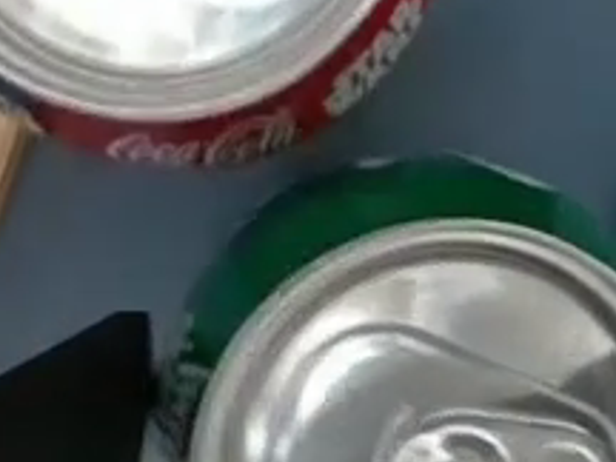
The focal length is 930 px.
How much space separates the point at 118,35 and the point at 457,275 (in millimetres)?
42

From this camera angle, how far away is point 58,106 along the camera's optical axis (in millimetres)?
95

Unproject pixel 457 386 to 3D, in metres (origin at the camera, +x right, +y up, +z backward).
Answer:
(0.015, -0.016, -0.094)

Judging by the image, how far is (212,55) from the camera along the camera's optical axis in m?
0.093

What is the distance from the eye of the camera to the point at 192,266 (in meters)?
0.218

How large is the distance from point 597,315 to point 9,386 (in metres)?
0.057

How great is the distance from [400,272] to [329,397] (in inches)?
0.57

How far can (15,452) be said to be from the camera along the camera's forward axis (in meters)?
0.075

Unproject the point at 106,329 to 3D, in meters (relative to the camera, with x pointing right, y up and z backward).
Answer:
(-0.022, -0.011, -0.102)

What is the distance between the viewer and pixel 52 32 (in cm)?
9.3

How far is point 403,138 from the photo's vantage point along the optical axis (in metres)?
0.212

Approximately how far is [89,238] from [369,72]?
0.128 m

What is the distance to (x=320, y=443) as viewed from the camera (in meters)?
0.094

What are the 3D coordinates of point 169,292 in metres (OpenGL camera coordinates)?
(-0.032, -0.014, -0.218)

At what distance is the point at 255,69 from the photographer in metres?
0.094

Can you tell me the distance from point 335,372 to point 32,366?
2.9 centimetres

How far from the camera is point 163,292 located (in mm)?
218
